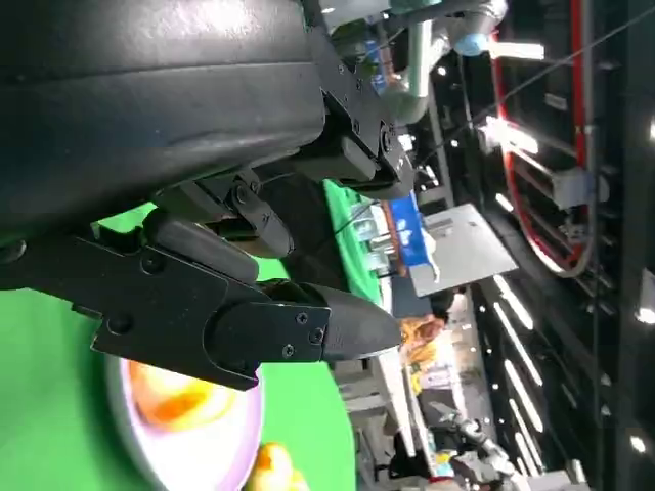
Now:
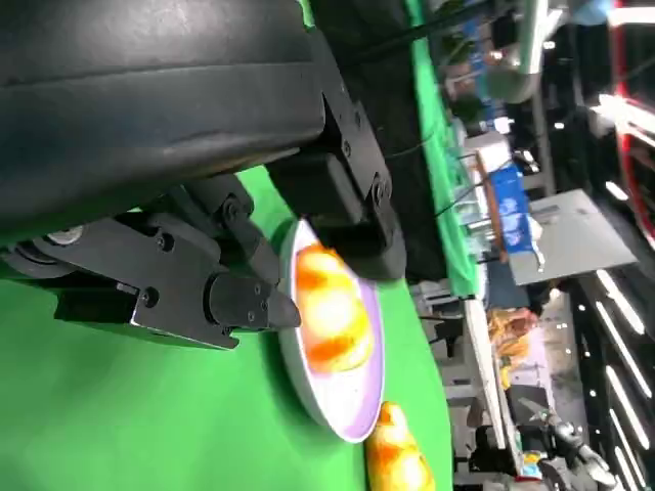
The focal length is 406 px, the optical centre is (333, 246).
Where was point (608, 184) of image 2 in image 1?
[497, 196]
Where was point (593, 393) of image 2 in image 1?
[495, 386]
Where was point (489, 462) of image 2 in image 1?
[406, 467]
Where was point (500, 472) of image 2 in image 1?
[416, 475]
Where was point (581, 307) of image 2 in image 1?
[482, 308]
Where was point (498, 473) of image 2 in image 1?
[414, 476]
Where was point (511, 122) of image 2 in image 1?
[413, 139]
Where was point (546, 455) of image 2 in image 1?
[456, 452]
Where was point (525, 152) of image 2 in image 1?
[427, 168]
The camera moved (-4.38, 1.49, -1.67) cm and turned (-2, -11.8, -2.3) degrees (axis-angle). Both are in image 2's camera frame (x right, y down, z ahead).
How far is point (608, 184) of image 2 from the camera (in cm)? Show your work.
Same point in image 1: (497, 196)
Lens distortion: small
Without the rotation = (497, 196) rotated by (2, 11.8, 2.3) degrees = (608, 184)
Disparity in x = 608 − 608 = 0 px, too small to triangulate
Depth by eye ≈ 539.1 cm
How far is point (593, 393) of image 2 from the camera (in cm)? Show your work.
Same point in image 1: (495, 386)
Lens distortion: small
Without the rotation = (495, 386) rotated by (2, 11.8, 2.3) degrees = (593, 394)
Disparity in y = 394 − 393 = 1 px, too small to triangulate
Depth by eye ≈ 505.8 cm
